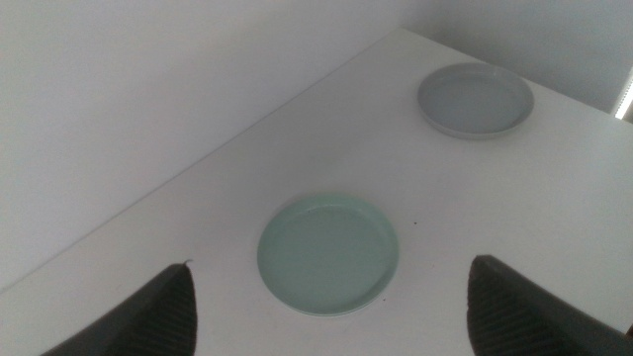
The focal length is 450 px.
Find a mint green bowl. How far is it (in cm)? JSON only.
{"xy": [328, 253], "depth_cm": 60.2}
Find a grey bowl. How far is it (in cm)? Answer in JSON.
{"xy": [475, 101], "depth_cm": 74.3}
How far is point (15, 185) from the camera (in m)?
0.563
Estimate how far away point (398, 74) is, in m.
0.837
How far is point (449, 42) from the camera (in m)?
1.036
